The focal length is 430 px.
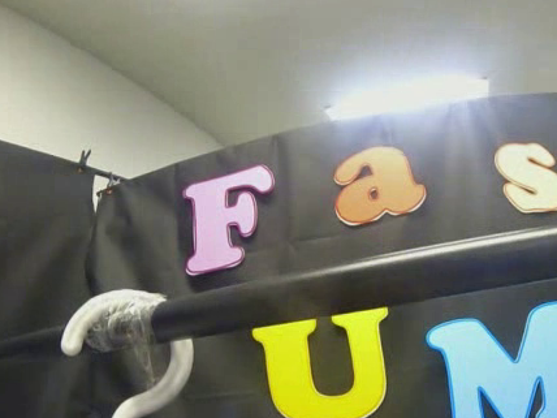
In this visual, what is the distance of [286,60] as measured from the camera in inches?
95.94

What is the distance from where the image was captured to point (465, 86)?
8.405 feet

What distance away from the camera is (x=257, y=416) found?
0.82 meters

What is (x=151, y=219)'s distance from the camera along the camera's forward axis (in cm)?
115.7

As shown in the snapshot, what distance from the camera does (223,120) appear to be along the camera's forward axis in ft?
9.68

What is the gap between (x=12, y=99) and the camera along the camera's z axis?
1.63 meters

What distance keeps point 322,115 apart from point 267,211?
206.5cm

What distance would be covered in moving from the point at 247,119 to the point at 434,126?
2.05 metres

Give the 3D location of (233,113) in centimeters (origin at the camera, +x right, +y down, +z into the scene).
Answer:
(-32.1, -77.8, 289.7)

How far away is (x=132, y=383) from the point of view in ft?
2.86

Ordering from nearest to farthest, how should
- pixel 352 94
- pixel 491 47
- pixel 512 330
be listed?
1. pixel 512 330
2. pixel 491 47
3. pixel 352 94

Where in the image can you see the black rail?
[476, 264]

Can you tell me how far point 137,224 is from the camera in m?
1.16

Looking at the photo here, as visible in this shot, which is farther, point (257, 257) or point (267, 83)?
point (267, 83)

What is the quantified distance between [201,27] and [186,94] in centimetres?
62.9

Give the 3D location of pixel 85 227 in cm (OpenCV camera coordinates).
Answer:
(-59.2, 3.0, 119.3)

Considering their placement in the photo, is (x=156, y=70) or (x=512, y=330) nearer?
(x=512, y=330)

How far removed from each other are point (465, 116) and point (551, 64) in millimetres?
1890
